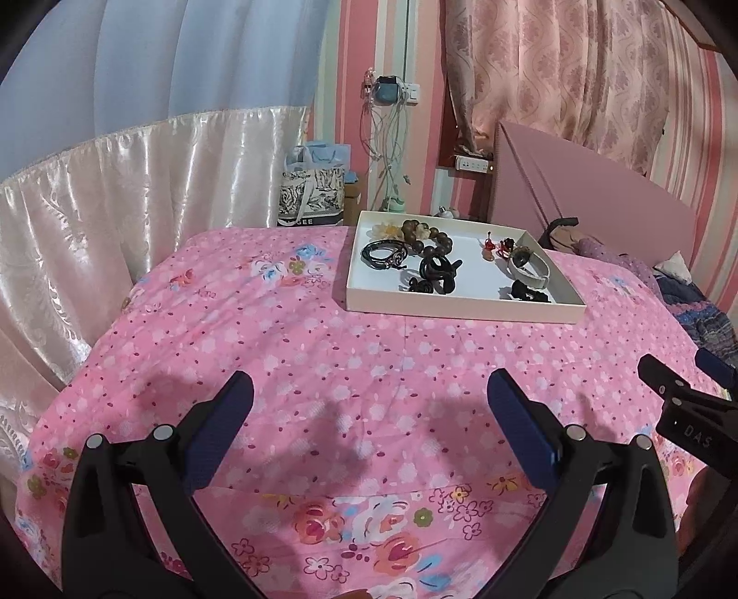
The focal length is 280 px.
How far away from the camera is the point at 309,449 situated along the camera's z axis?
0.194 metres

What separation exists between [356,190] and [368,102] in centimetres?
42.4

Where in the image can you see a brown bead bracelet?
(426, 237)

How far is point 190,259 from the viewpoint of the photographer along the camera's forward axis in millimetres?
398

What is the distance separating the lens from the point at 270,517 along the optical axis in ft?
0.473

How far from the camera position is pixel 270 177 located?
0.611m

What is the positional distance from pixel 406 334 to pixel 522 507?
0.213 m

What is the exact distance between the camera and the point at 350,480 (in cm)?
17.5

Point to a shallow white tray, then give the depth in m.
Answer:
[461, 309], 0.321 m

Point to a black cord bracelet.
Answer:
[383,252]

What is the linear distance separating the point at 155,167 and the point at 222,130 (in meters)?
0.174

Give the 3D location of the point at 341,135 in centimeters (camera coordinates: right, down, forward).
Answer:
(-11.3, -66.4, 106.1)

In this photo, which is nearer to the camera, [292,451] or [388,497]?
[388,497]

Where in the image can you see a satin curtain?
[115,193]

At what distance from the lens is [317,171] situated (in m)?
0.774

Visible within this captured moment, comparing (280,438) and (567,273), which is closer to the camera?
(280,438)

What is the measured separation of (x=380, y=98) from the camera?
949 millimetres

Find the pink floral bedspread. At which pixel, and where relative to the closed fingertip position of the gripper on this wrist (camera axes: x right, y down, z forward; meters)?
(323, 359), offset (-0.044, 0.029, 0.140)

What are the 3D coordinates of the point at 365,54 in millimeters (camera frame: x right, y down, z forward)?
(-14, -963, 844)

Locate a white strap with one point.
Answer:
(527, 267)

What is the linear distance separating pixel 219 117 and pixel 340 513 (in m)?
0.595

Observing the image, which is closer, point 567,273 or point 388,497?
point 388,497

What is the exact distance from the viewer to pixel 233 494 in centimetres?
15.2
